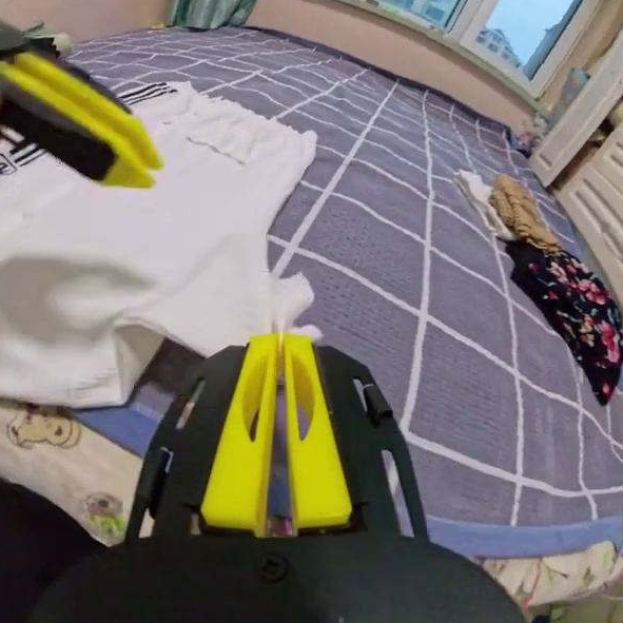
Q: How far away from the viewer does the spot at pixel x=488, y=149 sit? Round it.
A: About 128cm.
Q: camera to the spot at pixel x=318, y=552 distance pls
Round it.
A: Around 4cm.
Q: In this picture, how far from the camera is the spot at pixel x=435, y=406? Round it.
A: Somewhere near 30cm.
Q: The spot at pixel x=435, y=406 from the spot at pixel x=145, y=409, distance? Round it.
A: ~29cm
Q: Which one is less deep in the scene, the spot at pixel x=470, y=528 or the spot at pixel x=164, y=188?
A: The nearer one is the spot at pixel x=470, y=528.
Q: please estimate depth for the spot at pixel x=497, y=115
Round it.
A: Approximately 143cm.
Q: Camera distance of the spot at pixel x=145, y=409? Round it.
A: Roughly 20cm from the viewpoint.
